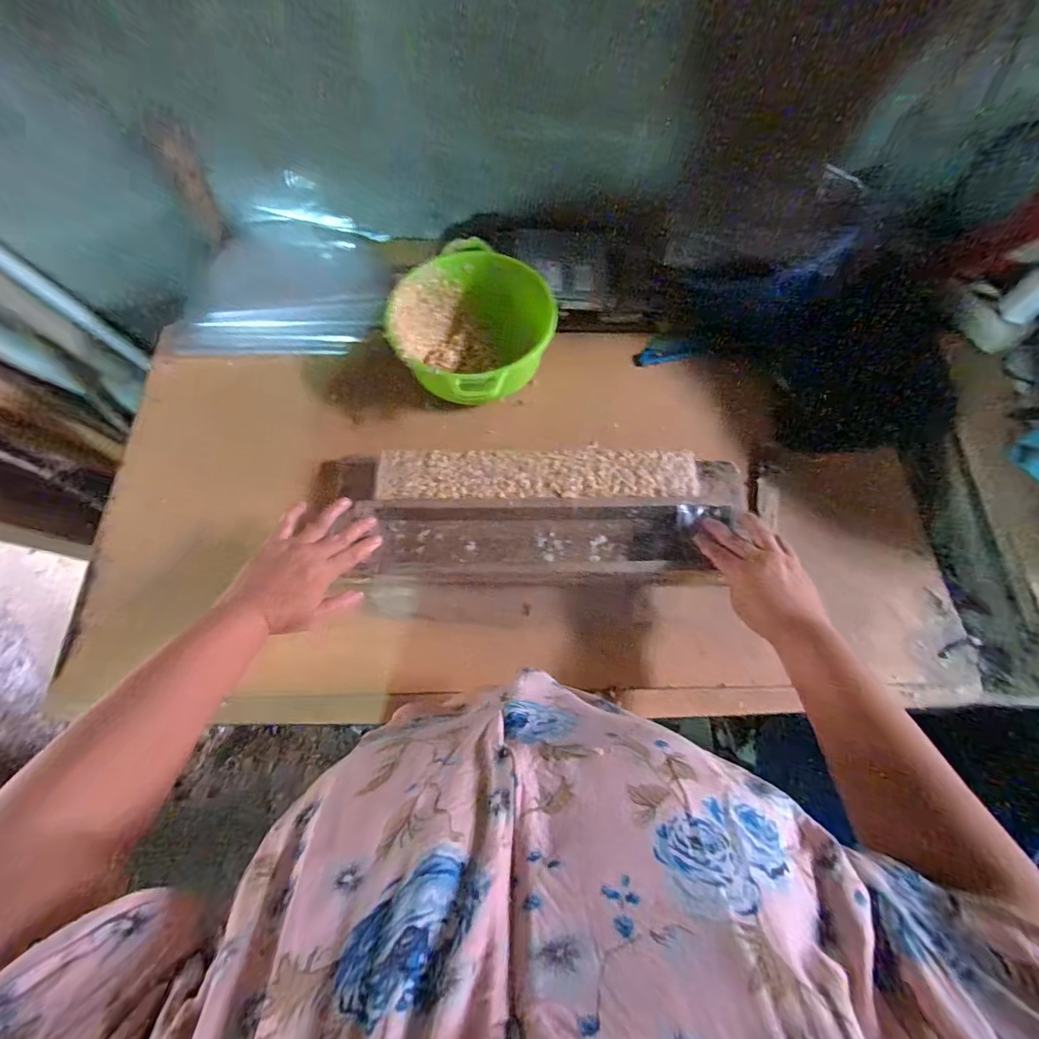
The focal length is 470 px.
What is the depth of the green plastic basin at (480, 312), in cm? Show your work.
Endpoints: (411, 374), (538, 272)
Physical span ≈ 21.6 cm
Span in pixels = √((538 - 411)² + (374 - 272)²) = 163 px
Depth = focal length × physical span / span in pixels = 470 × 21.6 / 163 = 62.3 cm
